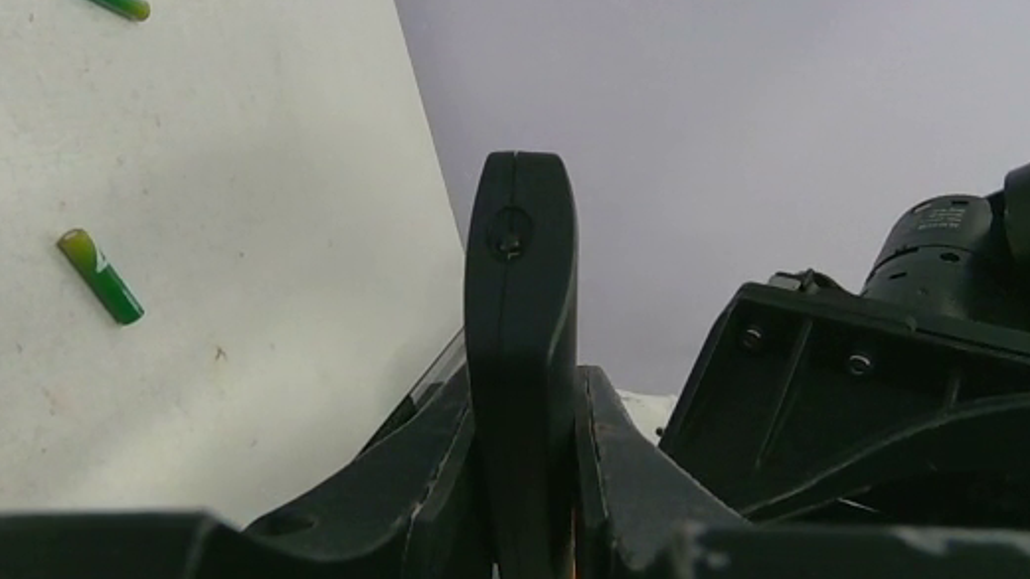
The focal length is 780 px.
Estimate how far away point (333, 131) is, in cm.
55.8
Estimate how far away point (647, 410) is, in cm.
52.1
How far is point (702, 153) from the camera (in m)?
0.767
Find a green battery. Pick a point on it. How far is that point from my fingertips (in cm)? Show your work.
Where the fingertips would meet: pixel (535, 377), depth ≈ 14.9 cm
Green battery: pixel (76, 244), depth ≈ 30.1 cm
Forward = object depth - fingertip depth = 30.1 - 14.9 = 15.2 cm
Right of the fingertips ≈ -18.5 cm
Down from the fingertips ≈ -3.4 cm
Distance = √(forward² + right² + down²) = √(15.2² + (-18.5)² + (-3.4)²) = 24.2 cm
